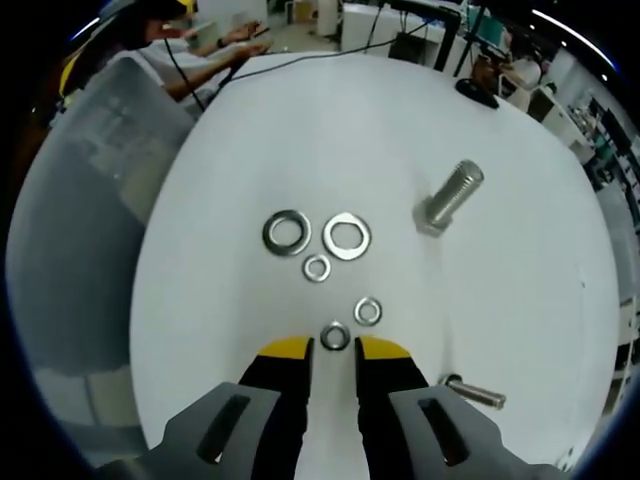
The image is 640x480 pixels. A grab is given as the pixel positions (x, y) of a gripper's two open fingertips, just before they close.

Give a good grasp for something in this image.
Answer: [[427, 177], [469, 220]]

